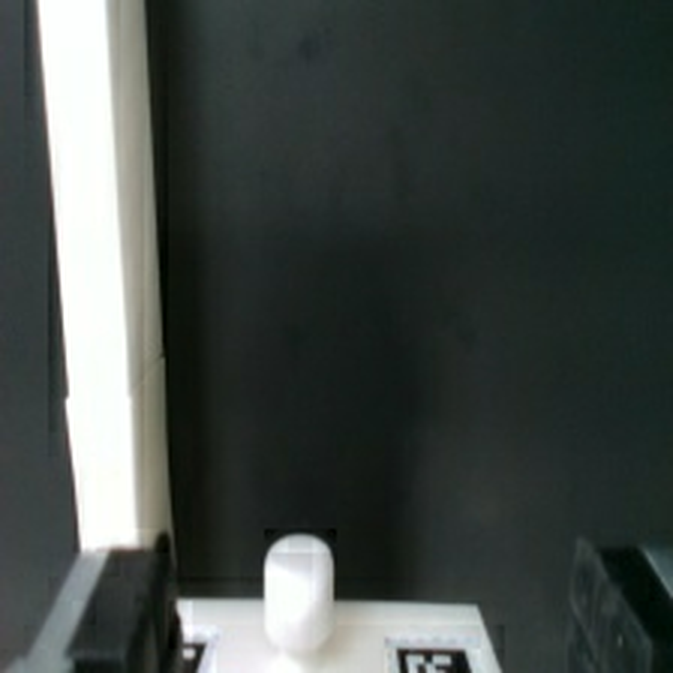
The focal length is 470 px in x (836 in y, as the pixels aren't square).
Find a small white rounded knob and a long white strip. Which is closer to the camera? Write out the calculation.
Small white rounded knob: pixel (295, 590), depth ≈ 12.2 cm
Long white strip: pixel (106, 271), depth ≈ 15.1 cm
Depths: 12.2 < 15.1
Answer: small white rounded knob
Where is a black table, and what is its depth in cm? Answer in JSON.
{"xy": [422, 271], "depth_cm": 18.1}
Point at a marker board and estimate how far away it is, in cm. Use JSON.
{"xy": [331, 644], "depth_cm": 13.6}
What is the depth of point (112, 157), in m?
0.15
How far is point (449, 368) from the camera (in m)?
0.19
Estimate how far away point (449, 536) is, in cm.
19.5
